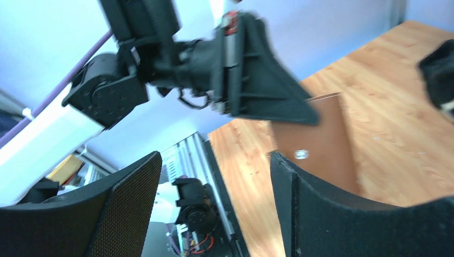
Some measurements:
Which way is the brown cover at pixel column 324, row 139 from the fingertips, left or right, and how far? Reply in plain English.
Compared with the fingertips, the brown cover sits off to the side by 0.099 m right.
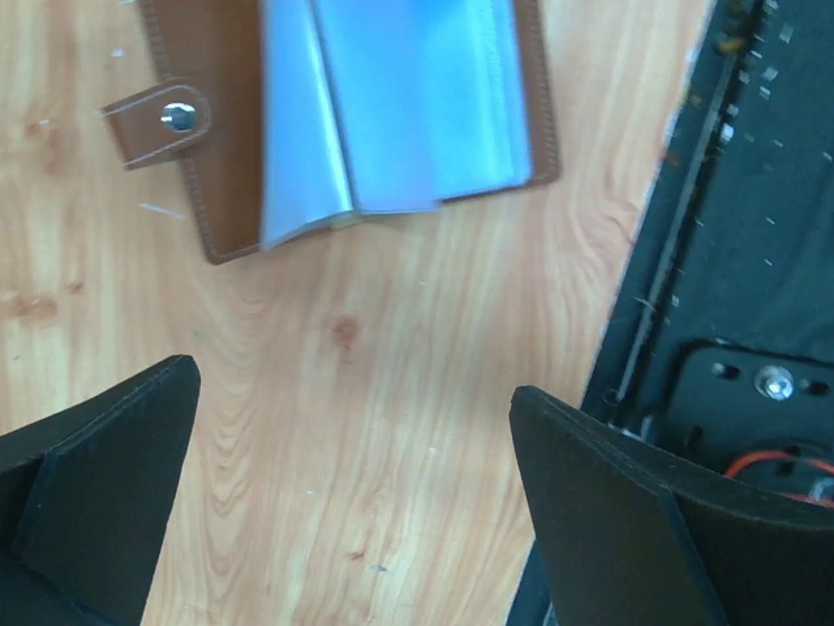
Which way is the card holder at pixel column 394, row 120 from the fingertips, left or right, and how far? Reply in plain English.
Compared with the fingertips, the card holder at pixel column 394, row 120 sits off to the side by 0.017 m right.
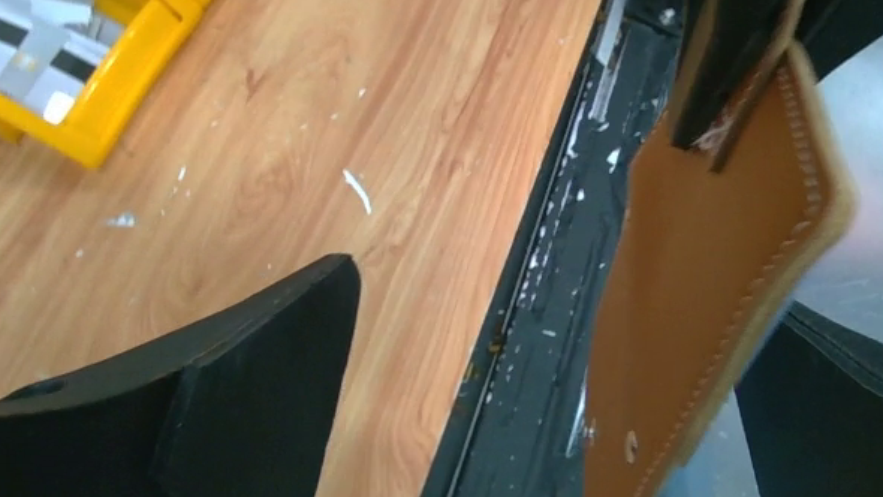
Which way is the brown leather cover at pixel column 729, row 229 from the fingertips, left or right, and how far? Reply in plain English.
Compared with the fingertips, the brown leather cover sits off to the side by 0.032 m right.
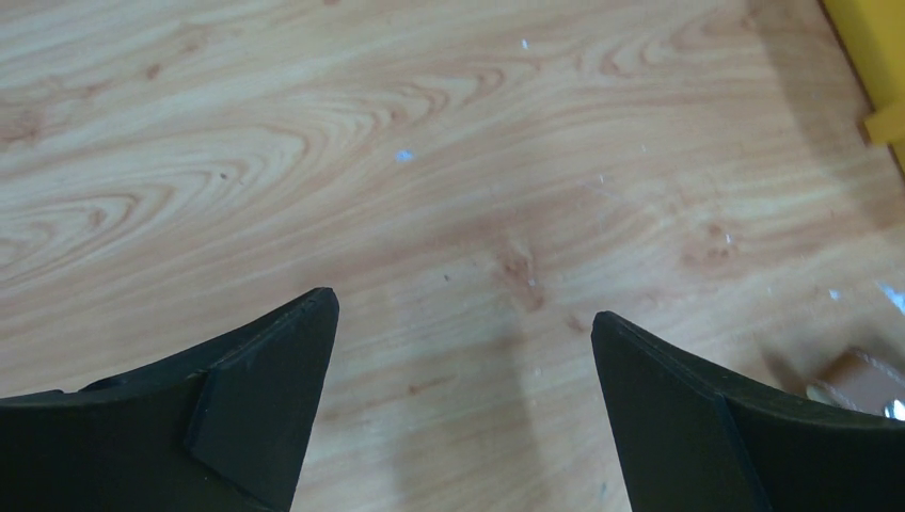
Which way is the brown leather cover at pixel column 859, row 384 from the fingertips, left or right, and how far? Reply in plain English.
Compared with the fingertips, the brown leather cover sits off to the side by 0.158 m right.
